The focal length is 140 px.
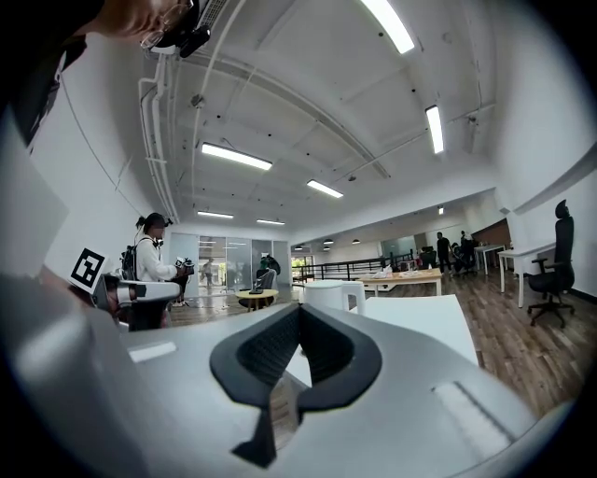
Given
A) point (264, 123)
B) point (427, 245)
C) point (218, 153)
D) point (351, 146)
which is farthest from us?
point (427, 245)

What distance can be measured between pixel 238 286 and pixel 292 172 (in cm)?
456.5

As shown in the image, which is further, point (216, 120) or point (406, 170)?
point (406, 170)

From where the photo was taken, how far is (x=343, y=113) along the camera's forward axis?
1.839 metres

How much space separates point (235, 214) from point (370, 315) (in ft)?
19.670

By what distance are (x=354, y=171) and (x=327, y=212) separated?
258.8cm

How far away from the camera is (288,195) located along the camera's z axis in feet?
16.603

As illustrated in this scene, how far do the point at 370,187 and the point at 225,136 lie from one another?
412.1cm

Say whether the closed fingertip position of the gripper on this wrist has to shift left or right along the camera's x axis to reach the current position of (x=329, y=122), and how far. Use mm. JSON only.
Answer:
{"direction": "right", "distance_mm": 482}

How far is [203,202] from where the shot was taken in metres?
4.618

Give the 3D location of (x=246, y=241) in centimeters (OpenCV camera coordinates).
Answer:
(-232.0, 24.4, 569.4)

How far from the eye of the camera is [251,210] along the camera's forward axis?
5796 mm

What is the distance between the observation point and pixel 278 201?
5.500m

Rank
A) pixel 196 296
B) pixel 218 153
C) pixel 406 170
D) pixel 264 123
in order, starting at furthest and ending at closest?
pixel 196 296, pixel 406 170, pixel 264 123, pixel 218 153

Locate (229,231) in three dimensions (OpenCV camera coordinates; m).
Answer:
(-2.891, -0.181, 5.297)

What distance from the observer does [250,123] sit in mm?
2050

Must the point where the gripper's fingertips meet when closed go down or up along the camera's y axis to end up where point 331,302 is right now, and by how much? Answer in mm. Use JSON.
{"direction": "down", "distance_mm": 135}

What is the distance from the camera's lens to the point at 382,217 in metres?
3.750

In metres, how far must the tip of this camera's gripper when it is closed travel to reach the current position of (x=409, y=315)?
0.709

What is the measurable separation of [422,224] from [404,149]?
3.928 meters

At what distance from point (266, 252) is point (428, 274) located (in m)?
5.692

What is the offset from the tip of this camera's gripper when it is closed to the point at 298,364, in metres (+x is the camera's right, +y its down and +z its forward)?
(-0.001, 0.302, 0.201)

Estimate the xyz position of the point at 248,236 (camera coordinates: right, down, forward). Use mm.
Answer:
(-2238, 47, 5700)

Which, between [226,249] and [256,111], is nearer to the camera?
[256,111]

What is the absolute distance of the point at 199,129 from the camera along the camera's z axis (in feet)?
6.262

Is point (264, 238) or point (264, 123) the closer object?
point (264, 123)

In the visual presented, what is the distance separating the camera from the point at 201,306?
3.163m
